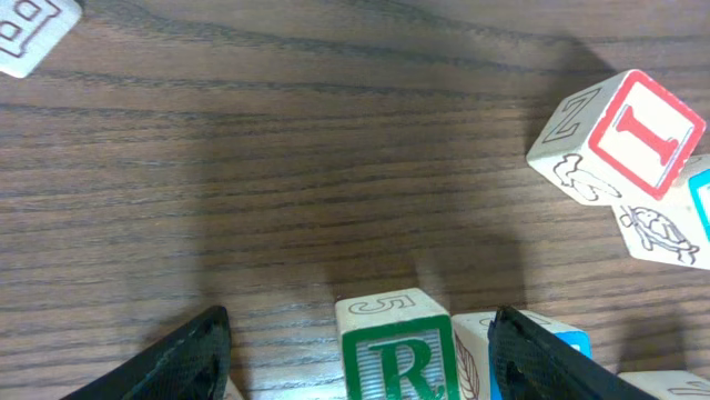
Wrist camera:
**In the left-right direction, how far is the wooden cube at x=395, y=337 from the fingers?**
right by 1.1 centimetres

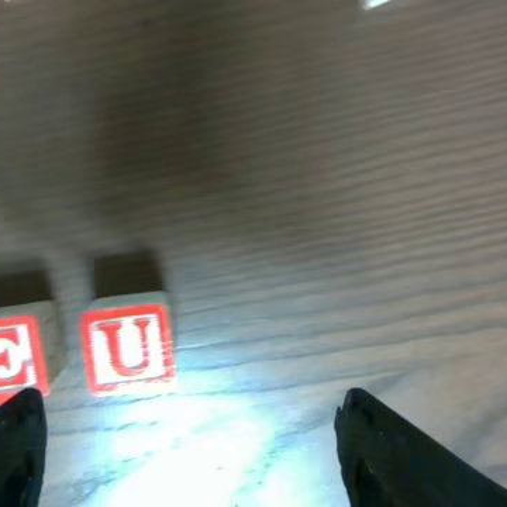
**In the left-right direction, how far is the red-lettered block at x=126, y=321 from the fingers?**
left by 2.0 centimetres

